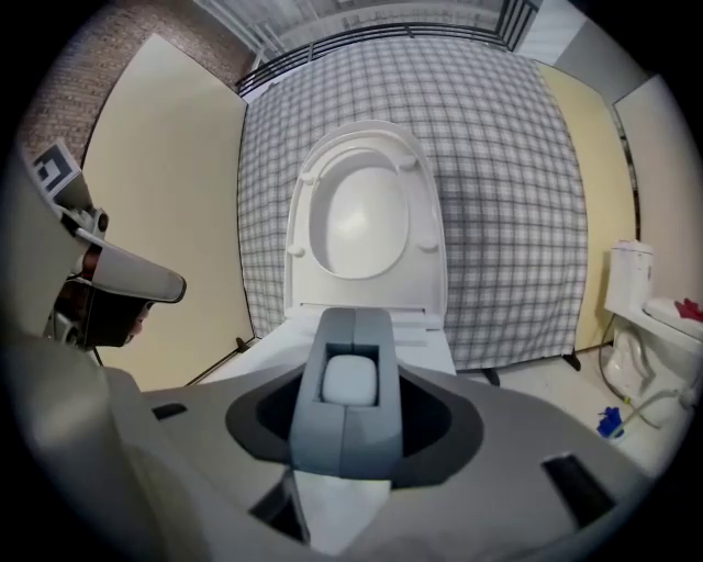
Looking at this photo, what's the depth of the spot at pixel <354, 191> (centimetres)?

Close to 40.9 cm.

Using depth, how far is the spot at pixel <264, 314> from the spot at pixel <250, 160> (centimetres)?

96.2 cm or so.

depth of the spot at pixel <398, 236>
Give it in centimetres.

It's about 35.5 cm away.

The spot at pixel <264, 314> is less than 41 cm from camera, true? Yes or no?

No.

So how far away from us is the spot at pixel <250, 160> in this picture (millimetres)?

About 796 mm from the camera.

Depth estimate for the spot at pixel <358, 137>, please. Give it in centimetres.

Close to 34.3 cm.

